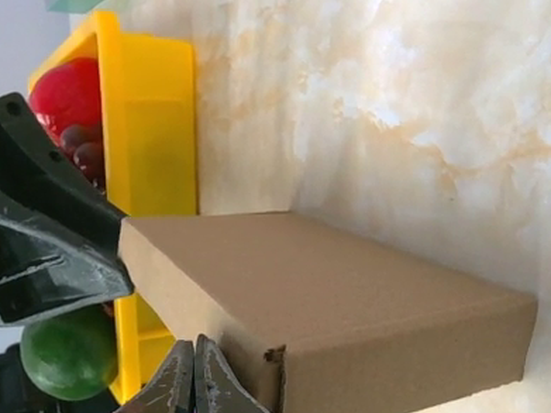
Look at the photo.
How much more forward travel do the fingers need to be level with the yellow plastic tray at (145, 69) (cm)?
22.4
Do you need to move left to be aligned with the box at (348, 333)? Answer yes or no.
no
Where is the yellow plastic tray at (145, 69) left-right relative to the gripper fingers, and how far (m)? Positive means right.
-0.034
